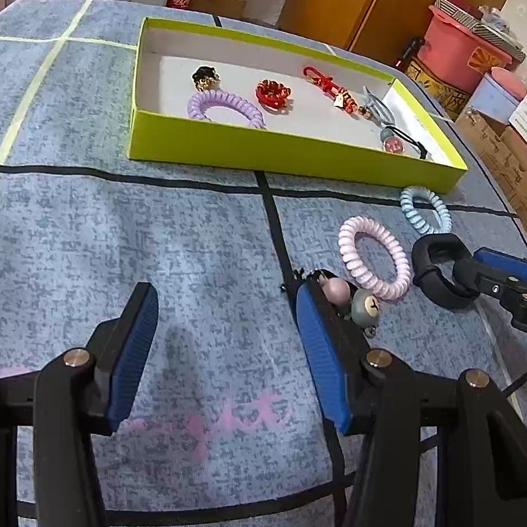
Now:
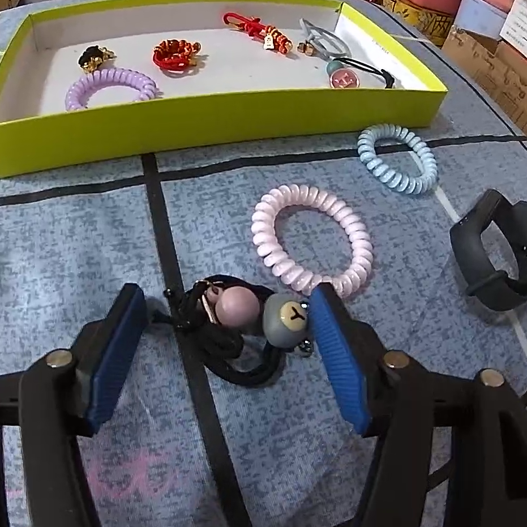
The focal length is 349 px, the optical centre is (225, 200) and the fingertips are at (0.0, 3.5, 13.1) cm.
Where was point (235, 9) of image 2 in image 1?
[314, 64]
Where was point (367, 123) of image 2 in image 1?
[407, 182]
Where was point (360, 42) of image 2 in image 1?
[403, 114]
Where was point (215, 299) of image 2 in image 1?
[324, 283]
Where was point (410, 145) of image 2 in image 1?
[433, 205]
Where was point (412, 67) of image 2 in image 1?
[442, 144]
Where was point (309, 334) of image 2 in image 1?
[377, 318]
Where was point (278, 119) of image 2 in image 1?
[349, 166]
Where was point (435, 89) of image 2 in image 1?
[457, 166]
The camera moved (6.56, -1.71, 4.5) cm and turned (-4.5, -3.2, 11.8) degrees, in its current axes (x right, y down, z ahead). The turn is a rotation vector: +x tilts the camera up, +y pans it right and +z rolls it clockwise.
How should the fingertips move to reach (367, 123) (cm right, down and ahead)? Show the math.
Match in image 1: (407, 182)
Lens distortion: too large to triangulate
Estimated depth: about 19.2 cm
Right of the camera: about 8.4 cm
Down from the camera: about -4.6 cm
Offset = (right, down, depth) - fingertips = (8.4, -4.6, 19.2) - (0.0, 3.5, 13.1) = (8.4, -8.1, 6.1) cm
Between the fingers? no
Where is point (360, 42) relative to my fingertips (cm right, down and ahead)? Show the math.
Match in image 1: (403, 114)
Lens distortion: too large to triangulate
Estimated depth: about 26.7 cm
Right of the camera: about 11.8 cm
Down from the camera: about -13.9 cm
Offset = (right, down, depth) - fingertips = (11.8, -13.9, 26.7) - (0.0, 3.5, 13.1) = (11.8, -17.4, 13.6) cm
Between the fingers? no
